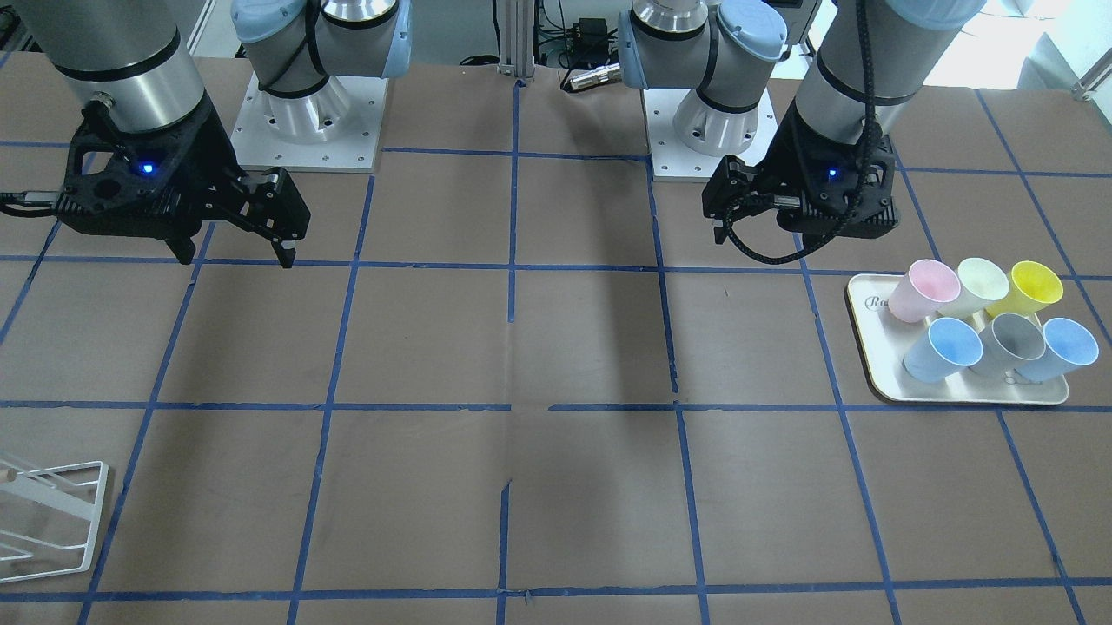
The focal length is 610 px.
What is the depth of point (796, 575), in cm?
76.0
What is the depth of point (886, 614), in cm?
74.5
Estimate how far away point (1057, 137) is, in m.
1.170
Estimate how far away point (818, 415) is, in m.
0.869
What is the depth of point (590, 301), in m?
0.945
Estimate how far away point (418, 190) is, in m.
1.037
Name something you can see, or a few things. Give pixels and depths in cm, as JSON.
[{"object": "pink cup", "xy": [928, 283], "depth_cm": 93.4}, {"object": "white wire cup rack", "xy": [49, 516], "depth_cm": 74.4}, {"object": "aluminium frame post", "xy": [517, 17], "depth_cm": 109.0}, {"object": "yellow cup", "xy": [1032, 286], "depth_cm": 93.4}]
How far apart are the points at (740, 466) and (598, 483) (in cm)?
19.9
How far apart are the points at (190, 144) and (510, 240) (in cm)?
59.8
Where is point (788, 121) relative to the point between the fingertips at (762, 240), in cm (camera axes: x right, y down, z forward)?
-2.4, -7.9, -13.2
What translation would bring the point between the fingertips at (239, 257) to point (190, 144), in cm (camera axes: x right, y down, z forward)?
3.9, -6.5, -13.9
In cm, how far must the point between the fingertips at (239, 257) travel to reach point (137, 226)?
16.8
